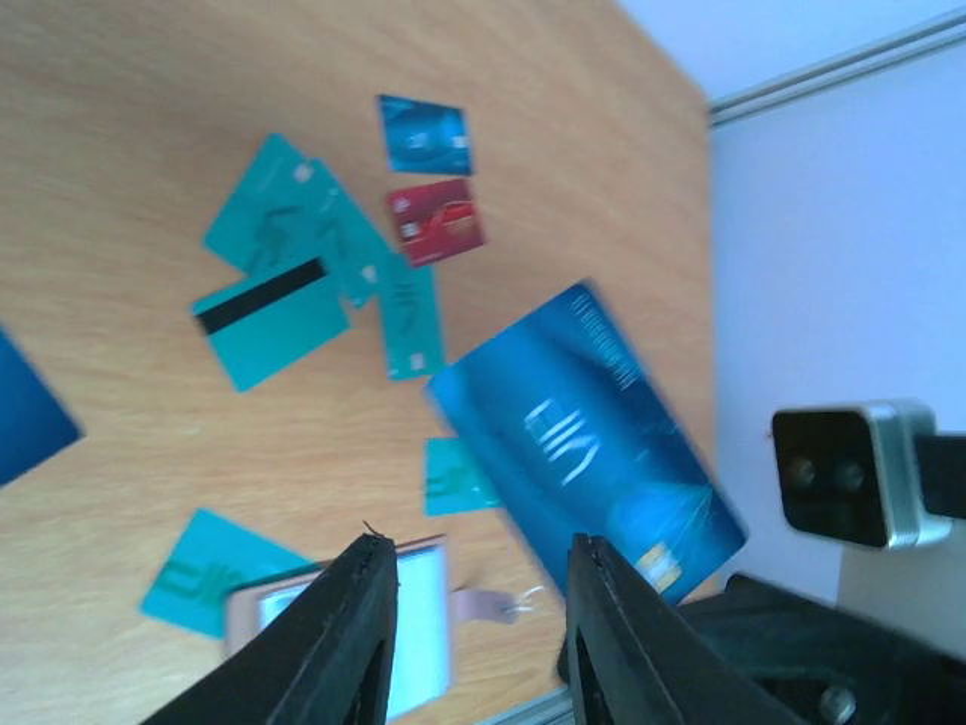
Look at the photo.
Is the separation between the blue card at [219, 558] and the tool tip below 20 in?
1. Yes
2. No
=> 1
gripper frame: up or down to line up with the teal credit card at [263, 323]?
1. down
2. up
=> 1
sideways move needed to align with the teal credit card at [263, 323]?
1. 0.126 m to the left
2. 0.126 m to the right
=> 1
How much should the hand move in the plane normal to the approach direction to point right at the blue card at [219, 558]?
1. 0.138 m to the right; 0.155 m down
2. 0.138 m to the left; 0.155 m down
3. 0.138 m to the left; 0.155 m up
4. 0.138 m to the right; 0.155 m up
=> 2
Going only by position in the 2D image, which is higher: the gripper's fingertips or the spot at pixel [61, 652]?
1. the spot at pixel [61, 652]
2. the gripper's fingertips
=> 2
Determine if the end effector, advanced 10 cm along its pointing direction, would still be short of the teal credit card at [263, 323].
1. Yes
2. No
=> 1
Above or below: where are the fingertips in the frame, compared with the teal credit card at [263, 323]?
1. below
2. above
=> 1
